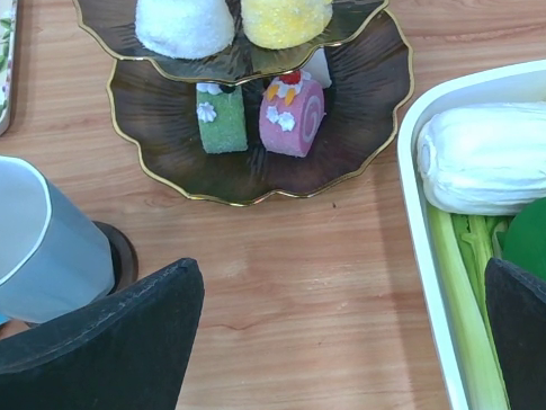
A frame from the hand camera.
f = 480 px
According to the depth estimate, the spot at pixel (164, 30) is 285mm from the camera.
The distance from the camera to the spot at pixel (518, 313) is 113mm.
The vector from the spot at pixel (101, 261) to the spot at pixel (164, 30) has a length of 156mm.
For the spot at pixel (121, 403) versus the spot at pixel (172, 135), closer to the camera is the spot at pixel (121, 403).
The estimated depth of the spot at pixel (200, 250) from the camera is 386mm.
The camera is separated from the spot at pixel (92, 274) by 327mm.
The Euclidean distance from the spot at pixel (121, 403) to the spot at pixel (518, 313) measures 93mm.
